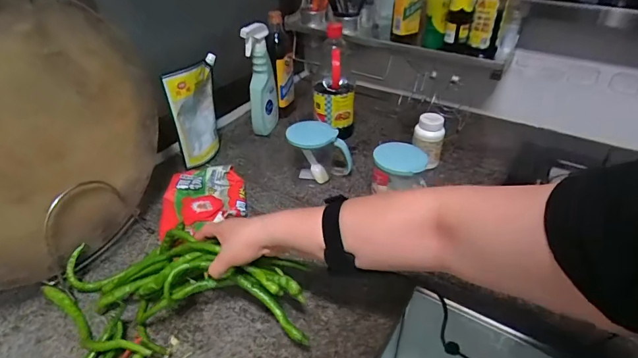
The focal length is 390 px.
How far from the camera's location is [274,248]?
1.532ft

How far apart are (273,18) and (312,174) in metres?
0.381

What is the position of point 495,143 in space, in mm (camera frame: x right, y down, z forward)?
(416, -83, 921)

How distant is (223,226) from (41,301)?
31.7cm

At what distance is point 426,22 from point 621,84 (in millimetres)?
437

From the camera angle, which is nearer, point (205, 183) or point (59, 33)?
point (59, 33)

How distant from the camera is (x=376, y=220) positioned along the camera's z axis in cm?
38.9

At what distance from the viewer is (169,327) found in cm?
54.0

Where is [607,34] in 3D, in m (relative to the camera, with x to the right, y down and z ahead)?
(0.609, -0.305, 0.825)

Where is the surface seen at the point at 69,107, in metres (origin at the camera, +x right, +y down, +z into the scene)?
(-0.346, -0.099, 0.543)

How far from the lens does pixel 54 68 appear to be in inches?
19.94

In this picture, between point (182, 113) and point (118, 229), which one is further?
point (182, 113)

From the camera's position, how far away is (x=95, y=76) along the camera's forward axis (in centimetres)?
56.4

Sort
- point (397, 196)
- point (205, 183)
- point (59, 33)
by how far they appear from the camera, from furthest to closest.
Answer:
1. point (205, 183)
2. point (59, 33)
3. point (397, 196)

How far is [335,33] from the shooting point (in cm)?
83.8

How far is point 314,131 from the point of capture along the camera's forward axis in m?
0.773

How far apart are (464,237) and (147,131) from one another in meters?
0.546

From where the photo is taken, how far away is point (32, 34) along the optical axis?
471 mm

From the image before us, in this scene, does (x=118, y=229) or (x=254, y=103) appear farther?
(x=254, y=103)

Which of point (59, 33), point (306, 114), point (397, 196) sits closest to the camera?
point (397, 196)

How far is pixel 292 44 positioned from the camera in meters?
1.021

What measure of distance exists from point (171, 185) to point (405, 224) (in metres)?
0.533

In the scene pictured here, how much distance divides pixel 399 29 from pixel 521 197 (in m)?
0.696
